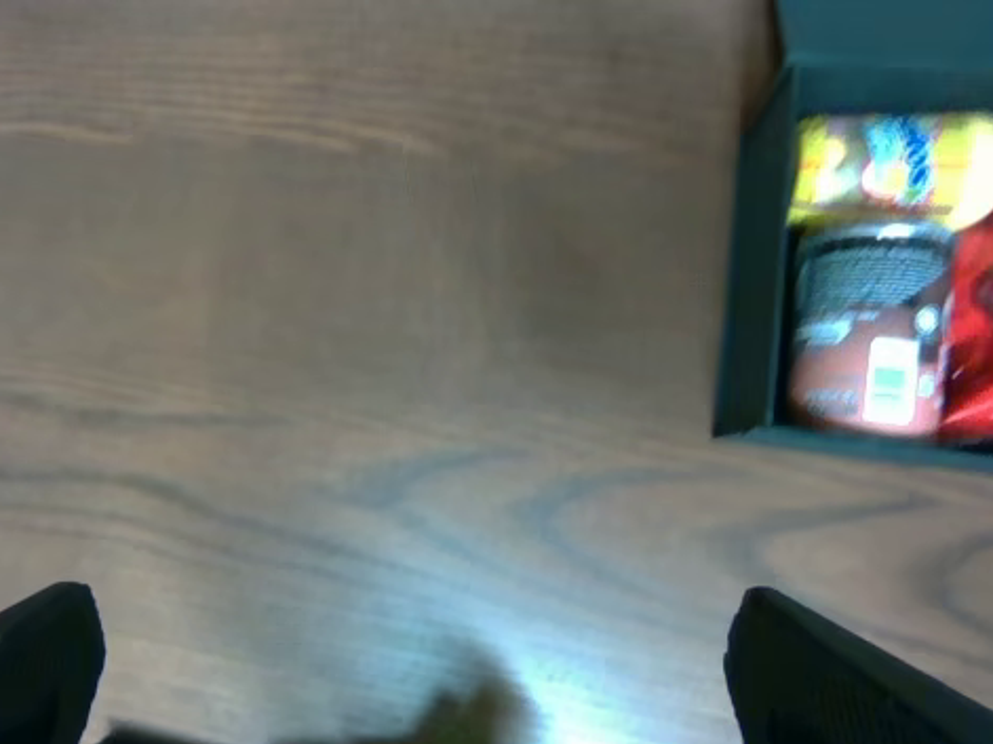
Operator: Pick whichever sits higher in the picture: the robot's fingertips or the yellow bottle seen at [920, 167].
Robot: the yellow bottle seen at [920, 167]
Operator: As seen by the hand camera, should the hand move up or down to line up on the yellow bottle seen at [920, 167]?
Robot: up
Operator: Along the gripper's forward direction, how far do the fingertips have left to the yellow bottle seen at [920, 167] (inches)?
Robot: 10.6
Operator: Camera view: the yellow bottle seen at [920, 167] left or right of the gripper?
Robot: right
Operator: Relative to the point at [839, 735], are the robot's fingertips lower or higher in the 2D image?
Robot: higher
